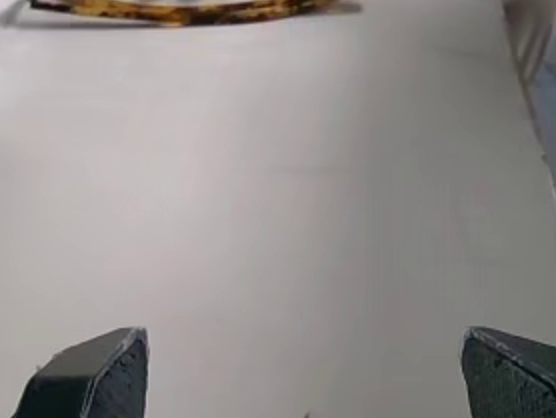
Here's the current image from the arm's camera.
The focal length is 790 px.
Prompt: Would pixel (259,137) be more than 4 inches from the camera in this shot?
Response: Yes.

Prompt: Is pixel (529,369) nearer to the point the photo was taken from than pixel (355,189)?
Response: Yes.

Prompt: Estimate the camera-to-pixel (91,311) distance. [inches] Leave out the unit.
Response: 6.9

